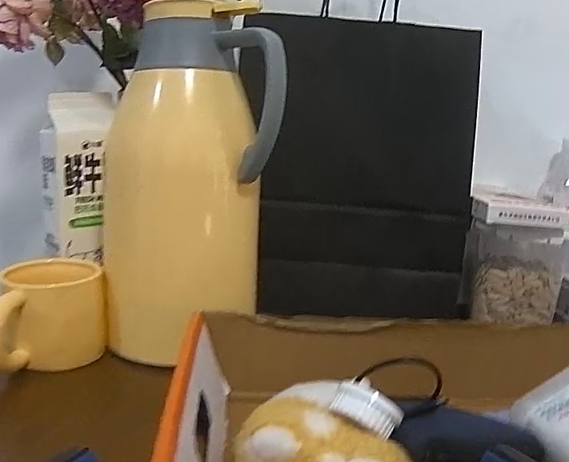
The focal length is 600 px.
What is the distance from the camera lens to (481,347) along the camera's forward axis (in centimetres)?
44.2

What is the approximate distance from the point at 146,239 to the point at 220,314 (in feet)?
0.334

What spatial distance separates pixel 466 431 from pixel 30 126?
65.6 cm

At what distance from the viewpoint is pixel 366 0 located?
69.1 centimetres

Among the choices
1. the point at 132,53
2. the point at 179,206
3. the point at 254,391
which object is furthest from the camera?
the point at 132,53

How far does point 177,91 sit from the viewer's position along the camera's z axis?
0.475 meters

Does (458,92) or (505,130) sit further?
(505,130)

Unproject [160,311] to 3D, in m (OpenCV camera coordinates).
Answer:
(-0.104, 0.066, 0.489)

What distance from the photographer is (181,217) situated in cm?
47.9

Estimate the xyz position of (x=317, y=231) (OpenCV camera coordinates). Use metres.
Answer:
(0.034, 0.000, 0.630)

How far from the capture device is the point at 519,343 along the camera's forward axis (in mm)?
444

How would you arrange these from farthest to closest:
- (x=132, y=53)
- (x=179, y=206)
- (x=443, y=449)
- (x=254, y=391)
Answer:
(x=132, y=53) > (x=179, y=206) > (x=254, y=391) > (x=443, y=449)

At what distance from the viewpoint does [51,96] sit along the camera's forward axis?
0.565m

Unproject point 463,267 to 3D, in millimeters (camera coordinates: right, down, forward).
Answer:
(201, 39, 649)

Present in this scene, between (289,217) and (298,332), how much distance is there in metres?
0.216

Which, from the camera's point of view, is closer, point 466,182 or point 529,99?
point 466,182

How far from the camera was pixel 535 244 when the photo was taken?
1.969ft

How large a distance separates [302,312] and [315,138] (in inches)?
7.29

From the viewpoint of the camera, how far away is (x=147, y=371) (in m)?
0.485

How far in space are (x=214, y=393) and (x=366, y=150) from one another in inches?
13.00

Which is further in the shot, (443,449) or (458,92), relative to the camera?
(458,92)

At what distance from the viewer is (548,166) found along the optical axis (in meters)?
0.723

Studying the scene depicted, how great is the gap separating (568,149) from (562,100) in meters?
0.067
